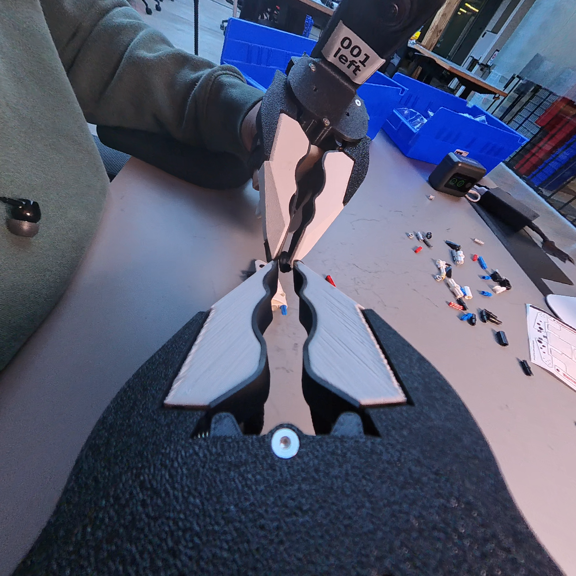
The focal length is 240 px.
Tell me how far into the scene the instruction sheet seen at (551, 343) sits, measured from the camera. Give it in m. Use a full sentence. Seen from the camera, the instruction sheet seen at (551, 343) lies at a depth of 0.285 metres.
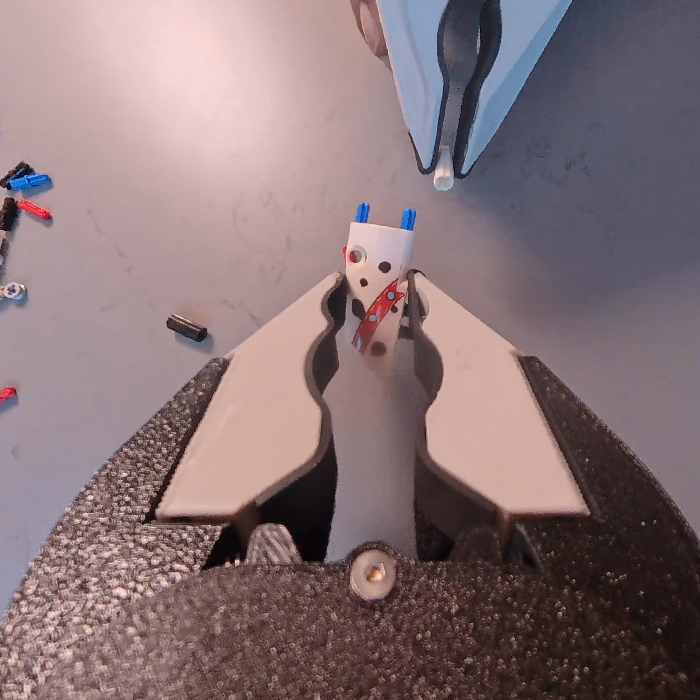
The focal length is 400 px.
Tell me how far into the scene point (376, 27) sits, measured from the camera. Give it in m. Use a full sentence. Seen from the camera, point (376, 27) lies at a depth of 0.135 metres.
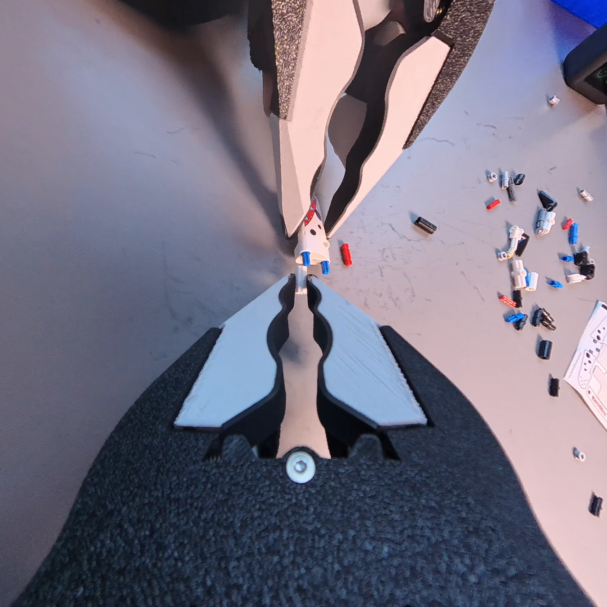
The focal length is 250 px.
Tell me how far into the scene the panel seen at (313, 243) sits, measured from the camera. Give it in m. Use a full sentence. Seen from the camera, the panel seen at (313, 243) lies at a depth of 0.155 metres.
